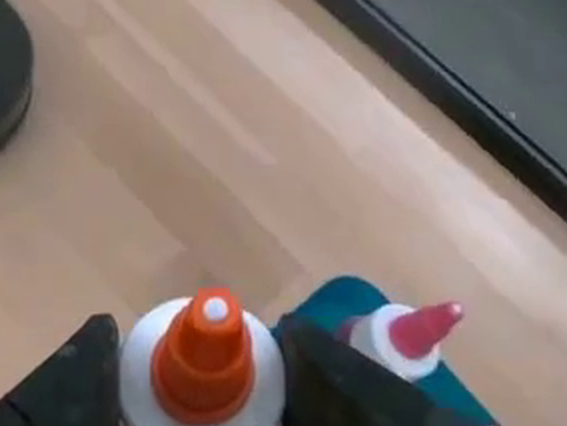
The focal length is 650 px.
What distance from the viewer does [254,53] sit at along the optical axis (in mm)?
434

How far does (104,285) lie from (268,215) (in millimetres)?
106

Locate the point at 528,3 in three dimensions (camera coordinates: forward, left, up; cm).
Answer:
(257.3, -84.7, 74.5)

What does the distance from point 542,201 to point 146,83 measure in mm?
277

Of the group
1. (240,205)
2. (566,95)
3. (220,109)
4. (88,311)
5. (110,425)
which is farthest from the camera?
(566,95)

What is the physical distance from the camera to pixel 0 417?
6.4 centimetres

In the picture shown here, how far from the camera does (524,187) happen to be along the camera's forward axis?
47.8cm

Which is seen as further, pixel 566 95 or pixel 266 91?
pixel 566 95

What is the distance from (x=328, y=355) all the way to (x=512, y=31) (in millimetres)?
2526

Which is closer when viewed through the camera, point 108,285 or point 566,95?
point 108,285

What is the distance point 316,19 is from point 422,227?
17.2 cm

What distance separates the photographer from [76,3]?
388mm

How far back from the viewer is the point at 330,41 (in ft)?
1.558

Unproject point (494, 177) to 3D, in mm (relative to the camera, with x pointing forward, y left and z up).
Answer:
(471, -136, 23)

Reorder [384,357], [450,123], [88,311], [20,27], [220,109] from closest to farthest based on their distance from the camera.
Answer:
[384,357] → [88,311] → [20,27] → [220,109] → [450,123]

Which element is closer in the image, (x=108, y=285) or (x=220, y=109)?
(x=108, y=285)

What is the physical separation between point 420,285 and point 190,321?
309 mm

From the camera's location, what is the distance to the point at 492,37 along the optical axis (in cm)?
234.1

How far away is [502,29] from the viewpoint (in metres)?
2.399

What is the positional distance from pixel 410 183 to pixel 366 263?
0.077 metres

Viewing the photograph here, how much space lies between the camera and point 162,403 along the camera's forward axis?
0.101 meters

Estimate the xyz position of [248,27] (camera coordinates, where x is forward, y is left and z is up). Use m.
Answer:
(0.446, 0.025, 0.125)

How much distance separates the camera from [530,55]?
93.83 inches
